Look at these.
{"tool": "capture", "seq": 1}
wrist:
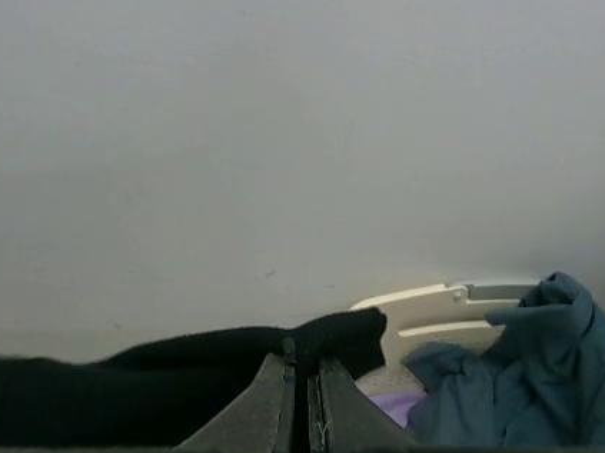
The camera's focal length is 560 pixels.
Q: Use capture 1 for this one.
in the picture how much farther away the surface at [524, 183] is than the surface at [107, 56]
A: 90 millimeters
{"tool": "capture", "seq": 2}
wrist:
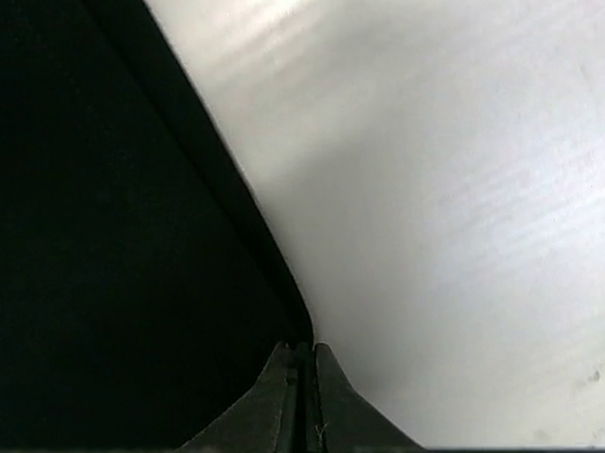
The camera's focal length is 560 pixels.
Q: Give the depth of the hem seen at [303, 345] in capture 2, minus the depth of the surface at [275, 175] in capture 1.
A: -320 millimeters
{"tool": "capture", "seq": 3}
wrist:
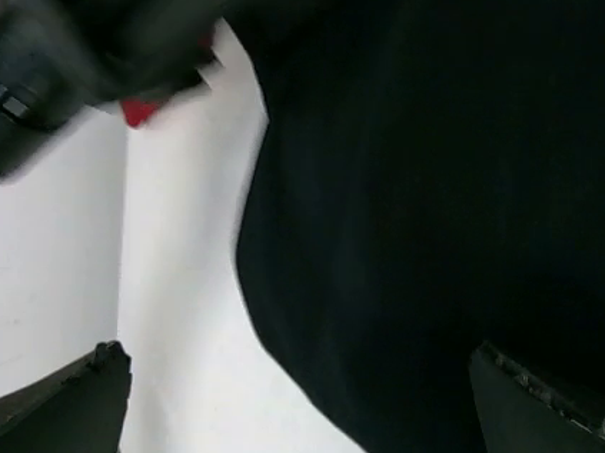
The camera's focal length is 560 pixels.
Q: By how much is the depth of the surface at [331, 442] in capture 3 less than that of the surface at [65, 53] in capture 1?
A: 109 millimeters
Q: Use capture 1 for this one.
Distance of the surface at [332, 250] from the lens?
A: 517 millimeters
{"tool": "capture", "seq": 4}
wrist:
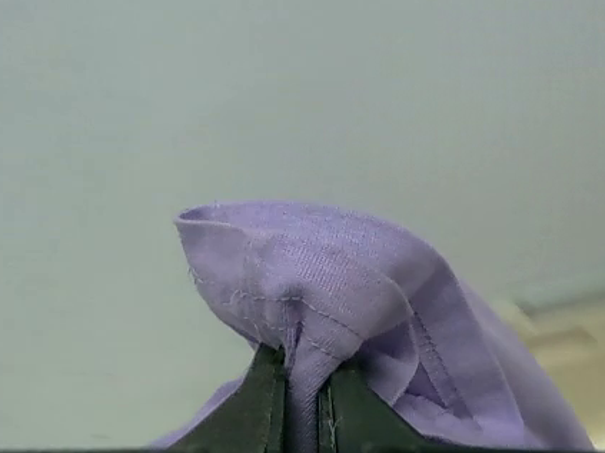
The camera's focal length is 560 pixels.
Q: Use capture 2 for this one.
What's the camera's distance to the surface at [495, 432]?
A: 151 millimeters
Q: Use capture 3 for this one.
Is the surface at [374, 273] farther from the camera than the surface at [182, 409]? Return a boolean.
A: False
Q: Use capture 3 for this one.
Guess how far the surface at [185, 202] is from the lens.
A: 498 millimeters
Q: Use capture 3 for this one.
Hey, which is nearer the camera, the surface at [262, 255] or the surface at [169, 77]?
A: The surface at [169, 77]
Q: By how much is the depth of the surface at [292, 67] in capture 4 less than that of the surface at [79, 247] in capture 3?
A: 503 millimeters
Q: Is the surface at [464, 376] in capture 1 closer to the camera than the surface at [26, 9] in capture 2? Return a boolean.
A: False
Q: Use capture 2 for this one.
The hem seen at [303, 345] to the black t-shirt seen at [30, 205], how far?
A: 74 millimeters
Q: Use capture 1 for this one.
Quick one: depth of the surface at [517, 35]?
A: 386 millimeters
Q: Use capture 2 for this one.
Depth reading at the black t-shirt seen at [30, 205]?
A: 136 millimeters
